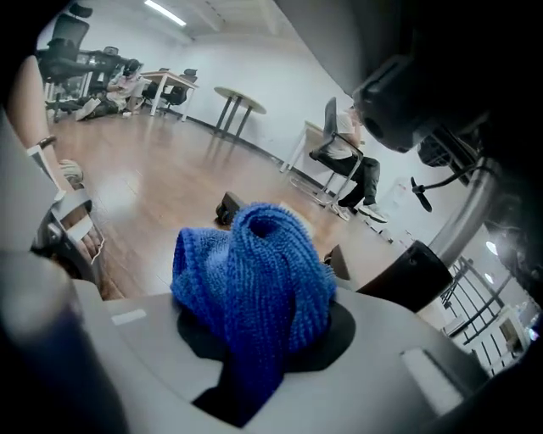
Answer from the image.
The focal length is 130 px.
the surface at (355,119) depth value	0.869 m
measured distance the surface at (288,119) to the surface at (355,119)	1.595 m
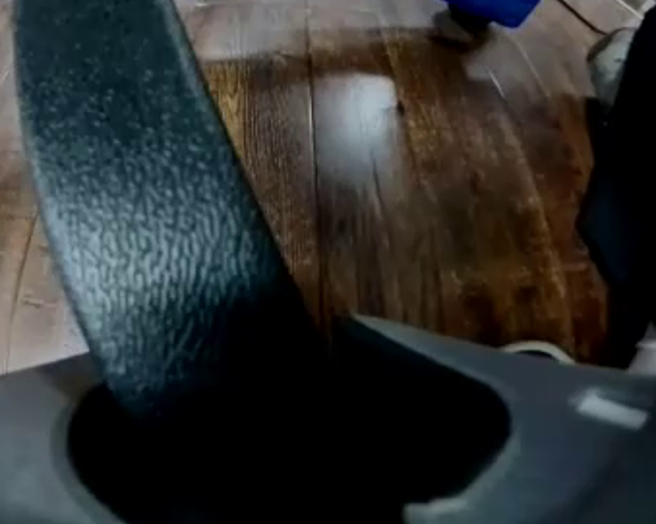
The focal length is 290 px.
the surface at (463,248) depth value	0.170 m
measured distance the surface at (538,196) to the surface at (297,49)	0.207 m
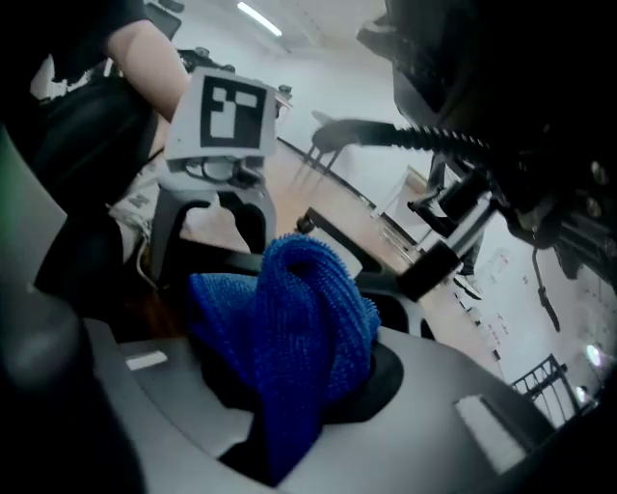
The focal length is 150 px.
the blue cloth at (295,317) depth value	0.060 m
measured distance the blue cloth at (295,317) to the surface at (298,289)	0.013 m
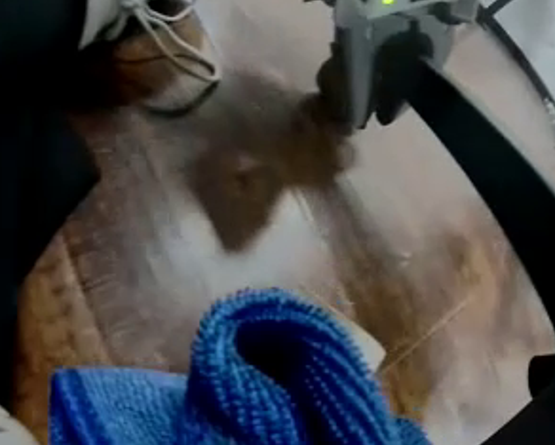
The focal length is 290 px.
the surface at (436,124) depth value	0.203 m
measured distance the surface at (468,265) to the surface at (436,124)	0.185 m
